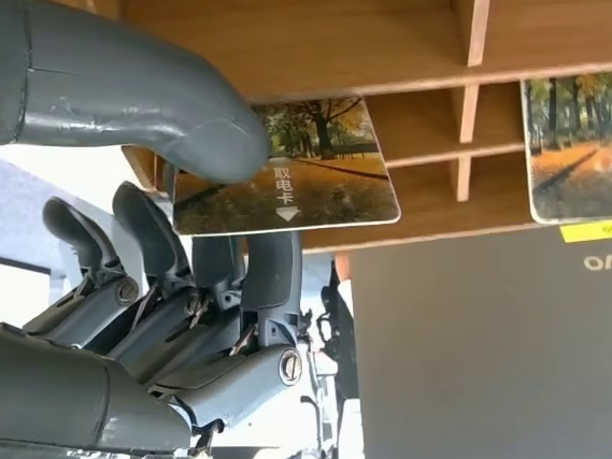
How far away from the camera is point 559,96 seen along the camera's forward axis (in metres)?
0.131

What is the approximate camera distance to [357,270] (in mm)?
322

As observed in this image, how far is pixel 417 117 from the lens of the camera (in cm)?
14.4

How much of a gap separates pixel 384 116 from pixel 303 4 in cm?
4.1

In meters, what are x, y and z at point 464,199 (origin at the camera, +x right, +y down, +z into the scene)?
(0.049, -0.009, 0.151)

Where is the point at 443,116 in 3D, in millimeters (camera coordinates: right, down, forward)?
(40, -34, 142)

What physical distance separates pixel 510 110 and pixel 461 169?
21mm

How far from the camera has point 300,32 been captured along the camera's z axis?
0.127m

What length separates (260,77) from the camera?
12.3 centimetres

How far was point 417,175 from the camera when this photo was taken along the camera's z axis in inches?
6.48

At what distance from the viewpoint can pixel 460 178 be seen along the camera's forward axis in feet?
0.474

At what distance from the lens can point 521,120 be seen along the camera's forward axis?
0.138 m

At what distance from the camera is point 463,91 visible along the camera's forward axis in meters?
0.124

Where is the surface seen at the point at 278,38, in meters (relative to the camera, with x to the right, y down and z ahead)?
(-0.008, -0.053, 0.127)
